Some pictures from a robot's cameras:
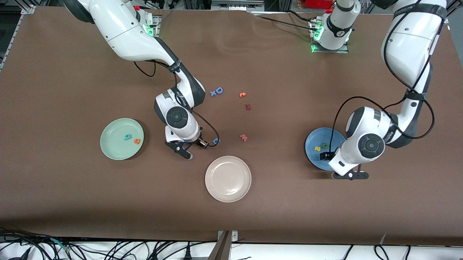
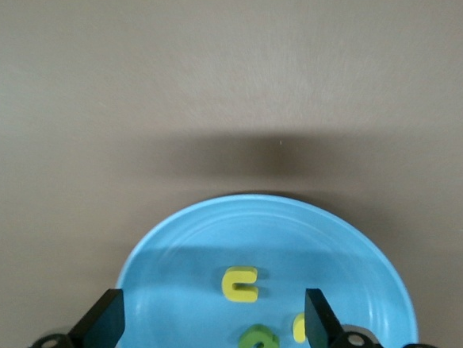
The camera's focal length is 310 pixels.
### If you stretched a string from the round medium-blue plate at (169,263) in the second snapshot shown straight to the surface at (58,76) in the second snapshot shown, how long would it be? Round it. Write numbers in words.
Fifteen centimetres

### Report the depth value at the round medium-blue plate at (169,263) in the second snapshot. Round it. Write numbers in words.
Twenty-one centimetres

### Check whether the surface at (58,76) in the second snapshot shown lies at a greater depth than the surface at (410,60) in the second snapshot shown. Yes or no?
Yes

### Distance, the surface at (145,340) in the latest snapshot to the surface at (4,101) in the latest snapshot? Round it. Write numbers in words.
Twenty centimetres

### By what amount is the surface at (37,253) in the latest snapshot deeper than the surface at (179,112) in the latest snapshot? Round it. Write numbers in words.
Four centimetres

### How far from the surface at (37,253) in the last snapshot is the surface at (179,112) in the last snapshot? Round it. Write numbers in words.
Sixteen centimetres

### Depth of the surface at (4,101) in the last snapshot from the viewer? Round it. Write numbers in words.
Twenty-one centimetres

